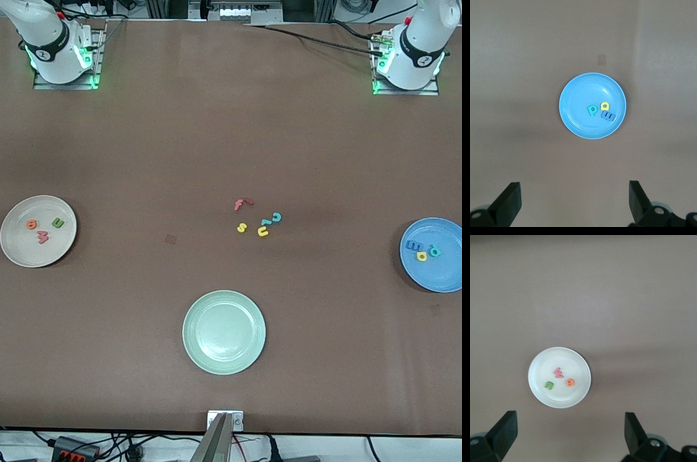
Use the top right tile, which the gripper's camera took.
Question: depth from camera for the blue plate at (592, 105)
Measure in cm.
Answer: 55.5

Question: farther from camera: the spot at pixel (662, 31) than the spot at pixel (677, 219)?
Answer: Yes

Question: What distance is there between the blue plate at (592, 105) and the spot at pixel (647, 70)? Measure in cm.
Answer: 19.2

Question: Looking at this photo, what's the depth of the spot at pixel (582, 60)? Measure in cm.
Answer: 53.9

